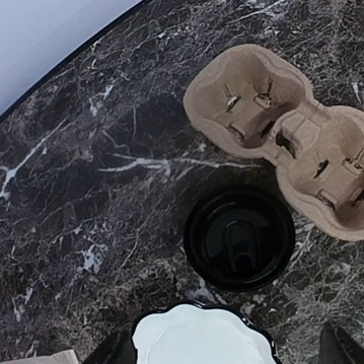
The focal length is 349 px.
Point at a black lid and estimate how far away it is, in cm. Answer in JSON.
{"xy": [239, 236], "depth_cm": 29.1}
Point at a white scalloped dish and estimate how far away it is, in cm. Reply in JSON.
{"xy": [202, 360], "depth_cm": 26.5}
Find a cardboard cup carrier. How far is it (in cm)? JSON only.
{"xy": [304, 137], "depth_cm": 28.4}
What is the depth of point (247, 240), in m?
0.290
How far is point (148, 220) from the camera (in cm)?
32.8
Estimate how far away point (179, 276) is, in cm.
30.6
